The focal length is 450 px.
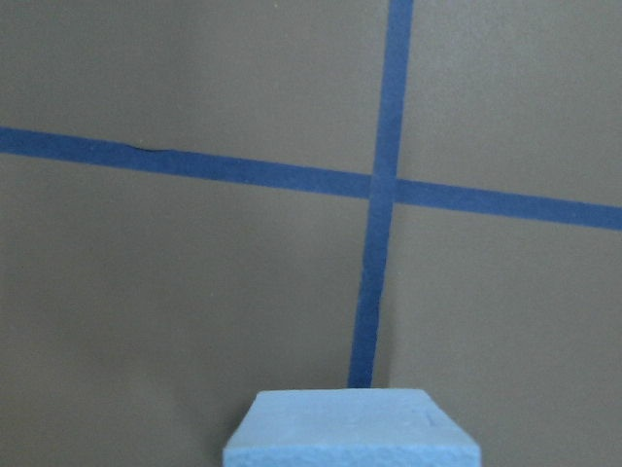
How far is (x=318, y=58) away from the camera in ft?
0.585

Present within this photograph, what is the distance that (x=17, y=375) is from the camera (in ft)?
0.566

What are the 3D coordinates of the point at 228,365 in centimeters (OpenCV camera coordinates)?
(-3.2, 5.1, 17.8)

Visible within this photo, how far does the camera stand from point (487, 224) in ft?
0.606

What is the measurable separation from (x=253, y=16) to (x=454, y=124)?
9.1 cm

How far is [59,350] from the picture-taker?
6.84 inches

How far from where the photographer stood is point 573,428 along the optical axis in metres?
0.189

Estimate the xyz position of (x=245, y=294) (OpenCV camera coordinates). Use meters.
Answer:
(-0.026, 0.023, 0.178)

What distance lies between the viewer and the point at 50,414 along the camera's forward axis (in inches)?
6.84

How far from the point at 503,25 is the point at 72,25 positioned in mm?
171

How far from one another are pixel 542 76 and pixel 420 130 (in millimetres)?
56

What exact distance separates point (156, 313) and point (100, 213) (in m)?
0.044

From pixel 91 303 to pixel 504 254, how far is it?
166 millimetres

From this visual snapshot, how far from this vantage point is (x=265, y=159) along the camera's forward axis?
17.7cm

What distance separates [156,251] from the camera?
0.176 m

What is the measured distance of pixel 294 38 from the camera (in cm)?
17.8

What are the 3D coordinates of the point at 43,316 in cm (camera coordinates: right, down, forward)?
(-10.3, 3.1, 17.3)

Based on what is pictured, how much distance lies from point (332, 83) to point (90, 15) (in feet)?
0.316
